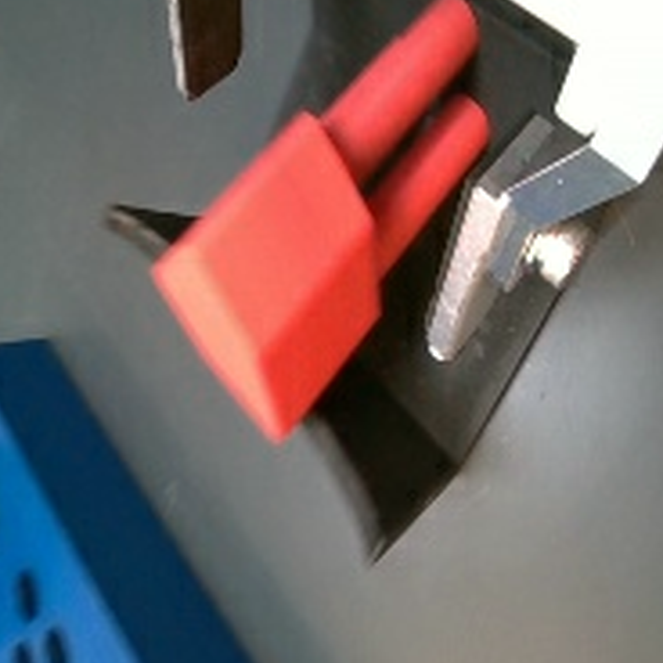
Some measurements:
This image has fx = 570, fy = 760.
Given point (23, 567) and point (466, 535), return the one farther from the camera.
point (23, 567)

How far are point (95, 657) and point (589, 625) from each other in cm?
approximately 18.7 cm

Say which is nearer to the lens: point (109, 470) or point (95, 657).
point (95, 657)

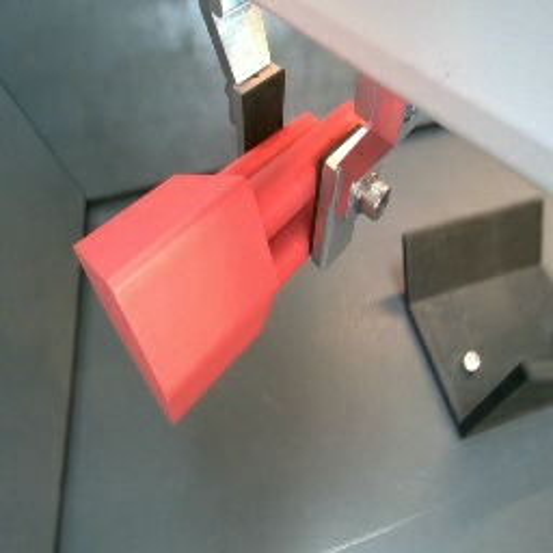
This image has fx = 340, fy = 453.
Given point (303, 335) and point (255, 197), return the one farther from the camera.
point (303, 335)

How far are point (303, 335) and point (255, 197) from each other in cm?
approximately 15.0 cm

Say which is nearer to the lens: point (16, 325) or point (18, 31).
point (16, 325)

